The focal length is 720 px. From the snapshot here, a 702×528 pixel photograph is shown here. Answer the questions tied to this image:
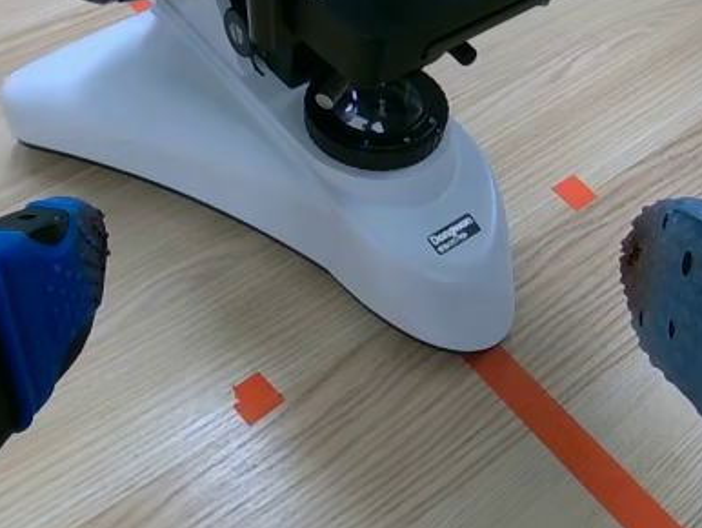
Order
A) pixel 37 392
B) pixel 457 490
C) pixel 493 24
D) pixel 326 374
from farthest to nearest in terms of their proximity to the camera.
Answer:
pixel 326 374 → pixel 457 490 → pixel 493 24 → pixel 37 392

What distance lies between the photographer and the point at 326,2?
0.667 feet

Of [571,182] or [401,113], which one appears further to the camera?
[571,182]

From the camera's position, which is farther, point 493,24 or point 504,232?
point 504,232

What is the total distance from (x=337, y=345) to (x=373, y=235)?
6.4 centimetres

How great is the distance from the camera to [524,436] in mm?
324

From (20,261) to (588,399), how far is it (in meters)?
0.294

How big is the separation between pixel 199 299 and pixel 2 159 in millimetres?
155

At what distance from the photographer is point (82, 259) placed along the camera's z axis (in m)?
0.109

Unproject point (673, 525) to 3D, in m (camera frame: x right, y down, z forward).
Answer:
(0.133, 0.108, 0.306)

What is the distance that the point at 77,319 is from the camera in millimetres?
109

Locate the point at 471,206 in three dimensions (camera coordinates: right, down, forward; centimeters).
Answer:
(5.4, -2.6, 32.4)

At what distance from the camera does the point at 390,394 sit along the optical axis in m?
0.332

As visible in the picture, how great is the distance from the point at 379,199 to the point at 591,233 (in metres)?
0.145

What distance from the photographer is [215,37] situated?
1.103 feet

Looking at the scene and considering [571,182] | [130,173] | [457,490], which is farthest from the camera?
[571,182]

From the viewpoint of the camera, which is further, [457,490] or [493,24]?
[457,490]

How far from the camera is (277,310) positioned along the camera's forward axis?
35.4cm

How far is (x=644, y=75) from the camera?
47.9 centimetres

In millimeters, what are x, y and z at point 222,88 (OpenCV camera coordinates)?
(-64, -88, 352)

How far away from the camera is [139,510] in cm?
29.3

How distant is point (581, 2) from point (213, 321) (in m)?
0.367

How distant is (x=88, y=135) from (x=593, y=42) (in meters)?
0.343
